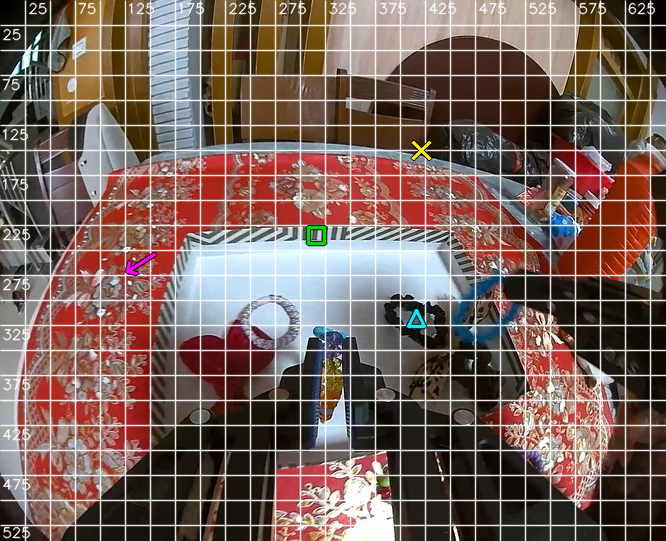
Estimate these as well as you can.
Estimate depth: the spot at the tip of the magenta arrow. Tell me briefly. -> It's about 0.246 m away.
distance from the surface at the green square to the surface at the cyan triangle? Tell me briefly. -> 0.143 m or so.
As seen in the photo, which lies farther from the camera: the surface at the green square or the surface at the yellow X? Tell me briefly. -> I think the surface at the yellow X.
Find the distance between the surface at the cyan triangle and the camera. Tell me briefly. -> I'd say 0.261 m.
